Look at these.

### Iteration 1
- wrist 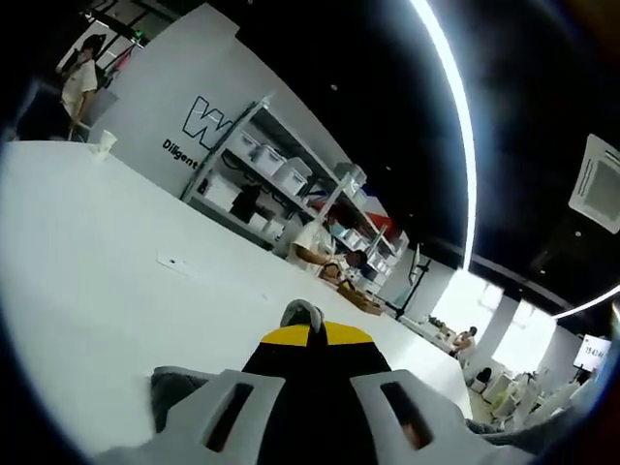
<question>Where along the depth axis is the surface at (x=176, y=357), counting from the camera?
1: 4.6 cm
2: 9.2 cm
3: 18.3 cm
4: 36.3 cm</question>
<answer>2: 9.2 cm</answer>

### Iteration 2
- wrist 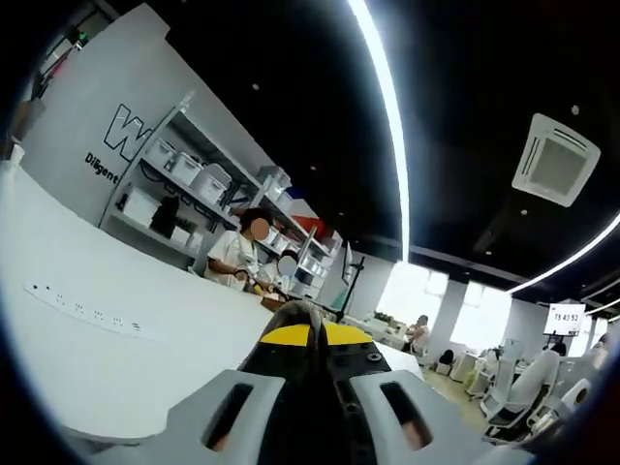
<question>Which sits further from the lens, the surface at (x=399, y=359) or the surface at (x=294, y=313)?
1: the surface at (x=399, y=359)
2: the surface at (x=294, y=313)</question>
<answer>1: the surface at (x=399, y=359)</answer>
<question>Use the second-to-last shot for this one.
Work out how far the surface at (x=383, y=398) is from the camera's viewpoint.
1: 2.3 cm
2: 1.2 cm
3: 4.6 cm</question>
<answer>3: 4.6 cm</answer>
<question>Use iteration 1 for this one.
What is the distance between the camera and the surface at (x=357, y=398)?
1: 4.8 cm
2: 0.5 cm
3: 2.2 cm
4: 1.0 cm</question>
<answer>1: 4.8 cm</answer>
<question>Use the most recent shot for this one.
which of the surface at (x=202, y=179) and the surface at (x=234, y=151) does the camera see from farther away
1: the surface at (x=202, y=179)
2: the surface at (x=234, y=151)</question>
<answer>2: the surface at (x=234, y=151)</answer>
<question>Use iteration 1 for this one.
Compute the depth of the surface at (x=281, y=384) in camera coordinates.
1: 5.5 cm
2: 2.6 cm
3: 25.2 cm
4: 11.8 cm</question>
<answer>1: 5.5 cm</answer>
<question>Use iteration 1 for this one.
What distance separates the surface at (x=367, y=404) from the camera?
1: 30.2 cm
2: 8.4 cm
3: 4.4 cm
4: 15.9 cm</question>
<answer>3: 4.4 cm</answer>
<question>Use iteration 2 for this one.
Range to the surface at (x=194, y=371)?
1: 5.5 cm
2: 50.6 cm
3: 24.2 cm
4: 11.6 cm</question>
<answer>3: 24.2 cm</answer>
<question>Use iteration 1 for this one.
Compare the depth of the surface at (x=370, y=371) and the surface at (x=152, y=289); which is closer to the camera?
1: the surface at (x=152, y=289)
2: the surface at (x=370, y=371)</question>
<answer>2: the surface at (x=370, y=371)</answer>
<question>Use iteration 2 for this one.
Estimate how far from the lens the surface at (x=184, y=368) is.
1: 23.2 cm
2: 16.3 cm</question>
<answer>1: 23.2 cm</answer>
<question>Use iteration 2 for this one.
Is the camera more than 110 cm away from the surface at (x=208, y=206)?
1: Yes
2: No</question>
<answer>1: Yes</answer>
